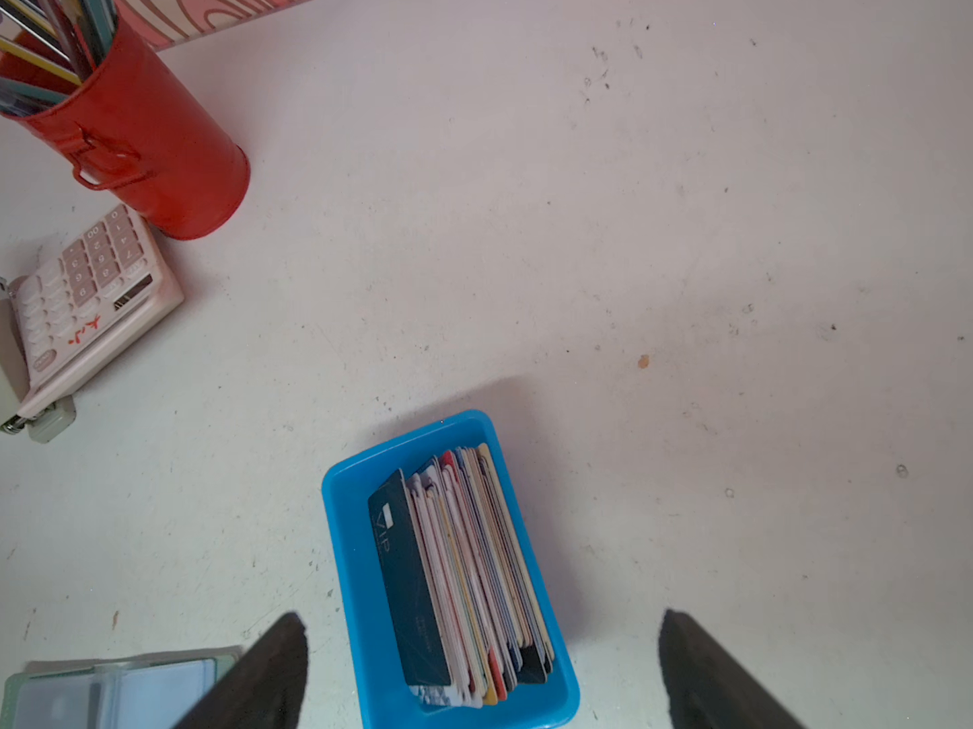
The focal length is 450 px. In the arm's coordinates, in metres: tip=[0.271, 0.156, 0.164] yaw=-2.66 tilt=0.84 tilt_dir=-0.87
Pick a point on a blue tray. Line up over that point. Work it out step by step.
Blue tray: pixel (352, 571)
Where the gripper would land: (534, 593)
Error right in the image ≈ -0.089 m
Error up in the image ≈ 0.008 m
Image right, in the arm's axes = (cos(yaw), sin(yaw)) = (cos(-2.66), sin(-2.66)) = (-0.886, -0.463)
Image up, in the arm's axes = (-sin(yaw), cos(yaw)) = (0.463, -0.886)
Move = error right * image right + error up * image up = -0.089 * (-0.886, -0.463) + 0.008 * (0.463, -0.886) = (0.083, 0.034) m
Goal = tip + move = (0.271, 0.156) + (0.083, 0.034) = (0.354, 0.190) m
Length of the move = sqrt(0.083^2 + 0.034^2) = 0.090 m
Already lined up (within 0.02 m)? 0.090 >= 0.02, so no
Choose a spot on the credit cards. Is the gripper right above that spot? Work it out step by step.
Credit cards: pixel (466, 571)
Where the gripper would land: (534, 593)
Error right in the image ≈ -0.030 m
Error up in the image ≈ 0.008 m
Image right, in the arm's axes = (cos(yaw), sin(yaw)) = (cos(-2.66), sin(-2.66)) = (-0.886, -0.463)
Image up, in the arm's axes = (-sin(yaw), cos(yaw)) = (0.463, -0.886)
Move = error right * image right + error up * image up = -0.030 * (-0.886, -0.463) + 0.008 * (0.463, -0.886) = (0.030, 0.007) m
Goal = tip + move = (0.271, 0.156) + (0.030, 0.007) = (0.301, 0.163) m
Length of the move = sqrt(0.030^2 + 0.007^2) = 0.031 m
Lined up (within 0.02 m)? 0.031 >= 0.02, so no
